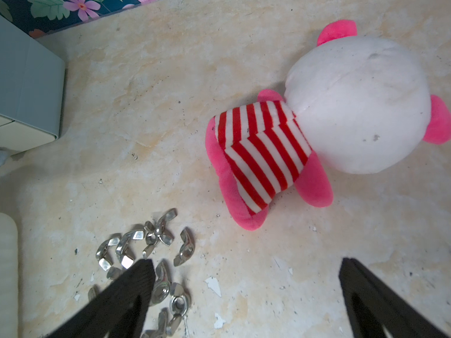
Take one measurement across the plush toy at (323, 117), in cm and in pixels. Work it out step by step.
Real size ≈ 16.5 cm
Opposite edges: (218, 175), (419, 65)
Size in pixels = √((419 - 218)² + (175 - 65)²) = 229 px
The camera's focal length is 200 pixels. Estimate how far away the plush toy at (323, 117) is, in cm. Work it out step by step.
Distance = focal length × real size / size in pixels = 200 × 16.5 / 229 = 14.4 cm
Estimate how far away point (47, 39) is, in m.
0.361
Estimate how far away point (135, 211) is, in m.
0.237
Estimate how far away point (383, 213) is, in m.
0.186
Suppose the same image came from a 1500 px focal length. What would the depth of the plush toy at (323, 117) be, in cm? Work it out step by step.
Distance = focal length × real size / size in pixels = 1500 × 16.5 / 229 = 108.1 cm
